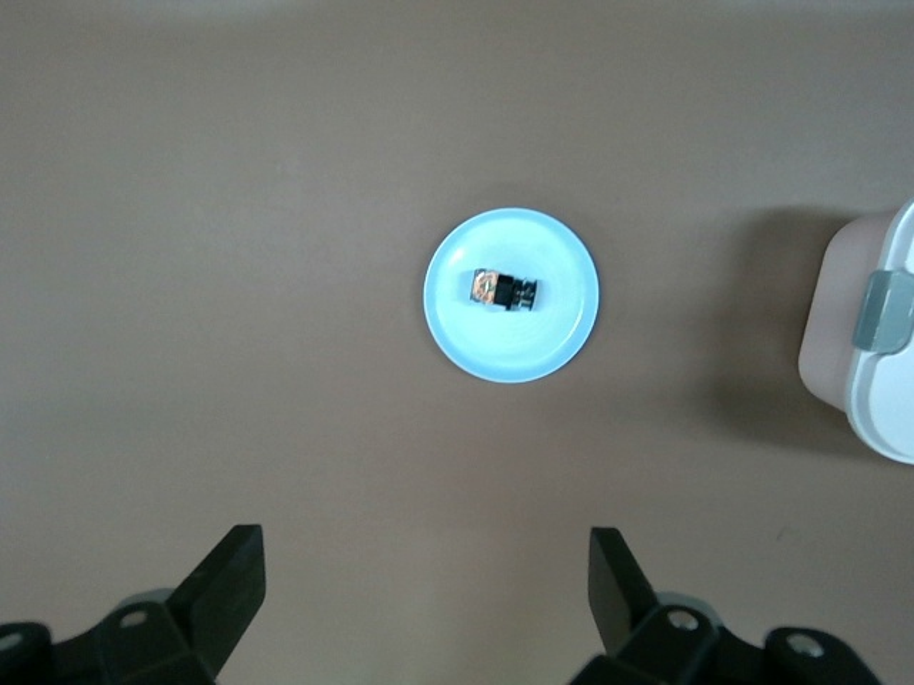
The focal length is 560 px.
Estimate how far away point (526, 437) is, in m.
0.631
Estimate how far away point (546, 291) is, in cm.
60.2
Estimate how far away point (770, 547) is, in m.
0.627
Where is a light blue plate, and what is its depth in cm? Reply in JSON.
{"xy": [516, 346], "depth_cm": 61.3}
